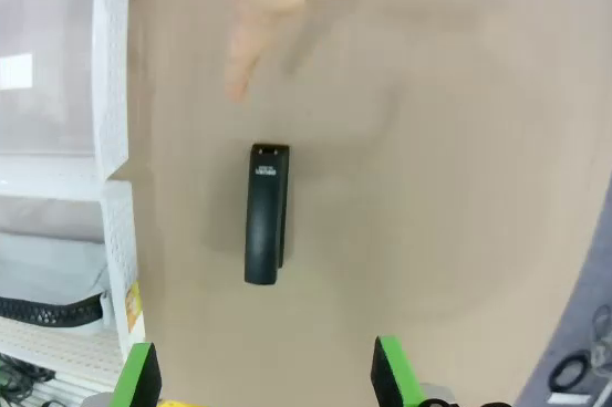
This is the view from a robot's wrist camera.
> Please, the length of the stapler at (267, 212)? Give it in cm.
about 12.1 cm
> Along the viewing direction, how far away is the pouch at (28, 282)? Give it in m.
about 0.381 m
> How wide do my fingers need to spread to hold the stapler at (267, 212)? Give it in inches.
about 1.3 in
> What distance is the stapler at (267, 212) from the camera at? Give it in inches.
about 12.8 in
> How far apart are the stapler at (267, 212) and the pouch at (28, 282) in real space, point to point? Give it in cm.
about 27.1 cm
